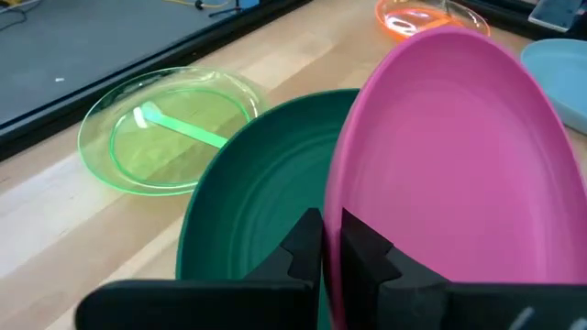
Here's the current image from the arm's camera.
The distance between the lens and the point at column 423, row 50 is 13 cm.
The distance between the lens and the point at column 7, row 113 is 29 cm.
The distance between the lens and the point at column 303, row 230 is 8 cm.
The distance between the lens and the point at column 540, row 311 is 4 cm.
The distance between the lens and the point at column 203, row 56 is 35 cm.
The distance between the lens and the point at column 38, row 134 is 26 cm.
